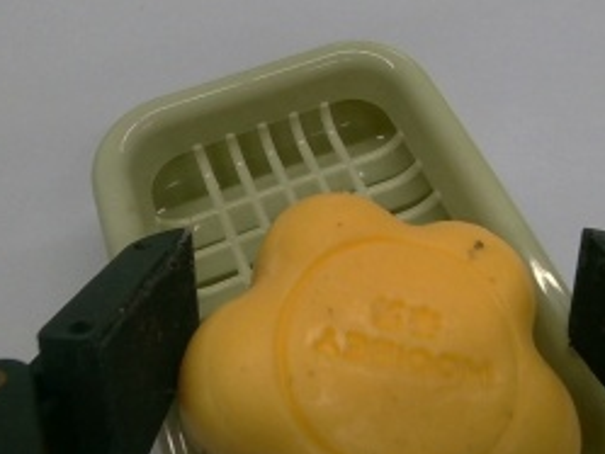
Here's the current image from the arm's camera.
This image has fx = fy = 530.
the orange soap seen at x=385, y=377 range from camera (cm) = 6.5
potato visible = No
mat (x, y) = Not found
